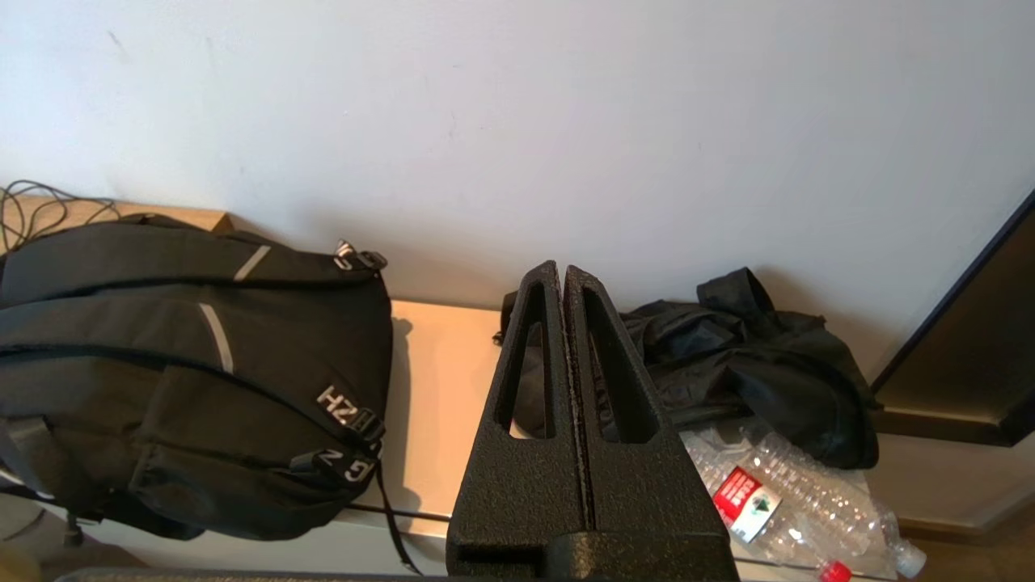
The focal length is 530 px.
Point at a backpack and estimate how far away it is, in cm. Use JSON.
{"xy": [187, 363], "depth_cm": 48.6}
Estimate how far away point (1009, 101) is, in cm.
52.2
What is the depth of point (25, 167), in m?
0.771
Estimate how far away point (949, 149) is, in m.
0.565
